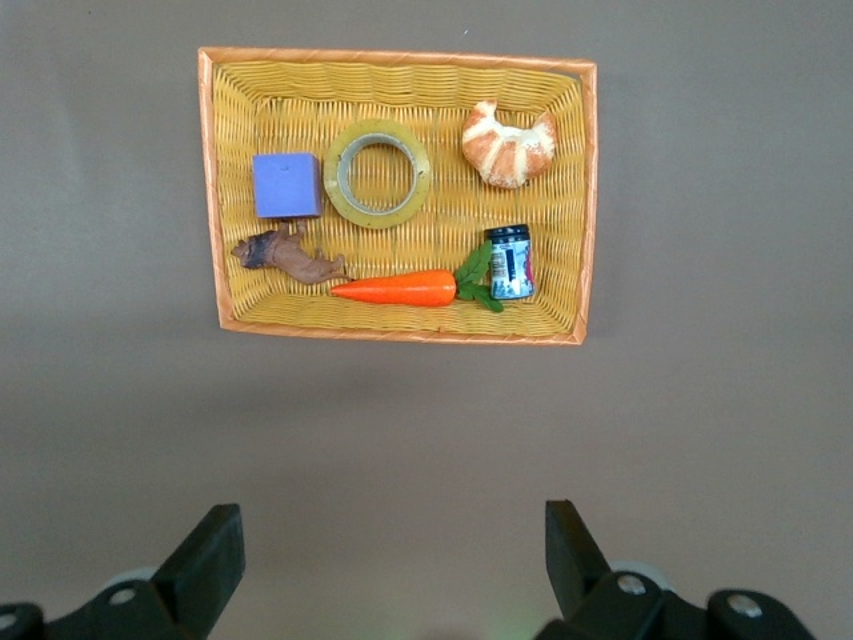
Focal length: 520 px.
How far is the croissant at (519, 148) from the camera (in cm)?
54.3
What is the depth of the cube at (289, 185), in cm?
52.0
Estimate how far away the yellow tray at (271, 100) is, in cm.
52.8
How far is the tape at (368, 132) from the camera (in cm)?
53.0
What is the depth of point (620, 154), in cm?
57.7
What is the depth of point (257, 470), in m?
0.649
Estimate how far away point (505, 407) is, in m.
0.633
